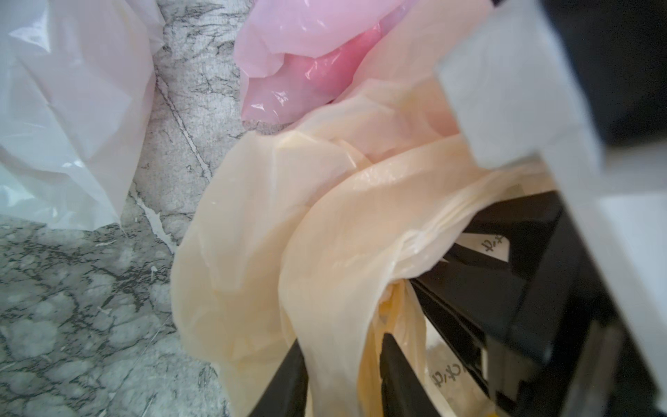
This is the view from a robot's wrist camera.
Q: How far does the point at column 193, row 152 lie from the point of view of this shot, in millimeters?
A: Roughly 195 mm from the viewpoint.
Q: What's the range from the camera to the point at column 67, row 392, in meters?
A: Its depth is about 0.15 m.
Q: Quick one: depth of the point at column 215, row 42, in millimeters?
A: Approximately 224 mm.
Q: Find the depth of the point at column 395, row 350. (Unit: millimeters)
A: The point at column 395, row 350 sits about 77 mm away.
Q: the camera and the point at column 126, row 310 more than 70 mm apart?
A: Yes.
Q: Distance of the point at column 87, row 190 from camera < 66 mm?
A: No.
